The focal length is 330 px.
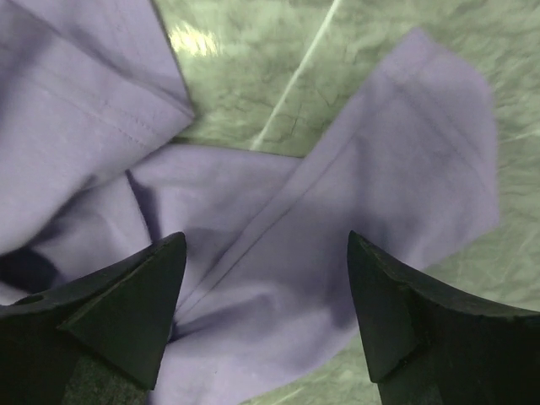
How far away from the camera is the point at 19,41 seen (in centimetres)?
12.3

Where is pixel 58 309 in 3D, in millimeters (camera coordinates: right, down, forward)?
(-44, 22, 66)

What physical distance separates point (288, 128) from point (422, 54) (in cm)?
6.3

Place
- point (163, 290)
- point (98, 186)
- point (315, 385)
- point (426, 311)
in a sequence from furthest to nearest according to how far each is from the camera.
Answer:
point (315, 385) > point (98, 186) > point (163, 290) > point (426, 311)

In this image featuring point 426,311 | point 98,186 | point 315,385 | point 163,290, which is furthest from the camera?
point 315,385

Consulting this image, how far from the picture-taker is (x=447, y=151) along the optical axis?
14.2cm

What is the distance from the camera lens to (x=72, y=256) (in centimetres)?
15.4

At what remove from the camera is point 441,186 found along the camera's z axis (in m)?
0.144

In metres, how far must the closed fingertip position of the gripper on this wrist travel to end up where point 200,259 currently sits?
0.035

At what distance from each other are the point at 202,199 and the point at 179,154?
2.3cm

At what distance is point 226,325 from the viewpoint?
0.535 ft

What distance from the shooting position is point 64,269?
0.156 m

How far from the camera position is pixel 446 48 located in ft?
0.453

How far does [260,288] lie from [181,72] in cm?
10.4

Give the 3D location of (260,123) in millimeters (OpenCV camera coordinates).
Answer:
(-7, -34, 148)

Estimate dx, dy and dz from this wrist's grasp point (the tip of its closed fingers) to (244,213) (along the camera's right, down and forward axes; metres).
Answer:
(-0.010, -0.013, 0.007)

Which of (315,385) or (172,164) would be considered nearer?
(172,164)

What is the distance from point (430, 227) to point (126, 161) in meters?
0.134

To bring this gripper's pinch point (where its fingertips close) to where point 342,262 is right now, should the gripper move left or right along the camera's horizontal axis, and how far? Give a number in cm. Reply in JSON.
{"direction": "right", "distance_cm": 3.7}

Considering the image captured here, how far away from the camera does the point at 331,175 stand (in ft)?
0.484

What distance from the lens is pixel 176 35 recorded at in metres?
0.137

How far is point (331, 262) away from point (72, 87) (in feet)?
0.429

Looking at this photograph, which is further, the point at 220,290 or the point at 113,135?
the point at 220,290

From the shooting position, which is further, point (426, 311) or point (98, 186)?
point (98, 186)

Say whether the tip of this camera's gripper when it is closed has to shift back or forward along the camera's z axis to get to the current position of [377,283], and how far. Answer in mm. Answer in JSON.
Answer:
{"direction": "back", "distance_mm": 46}

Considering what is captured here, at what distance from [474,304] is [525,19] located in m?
0.130

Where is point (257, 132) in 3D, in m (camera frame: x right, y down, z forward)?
(-0.009, -0.030, 0.149)
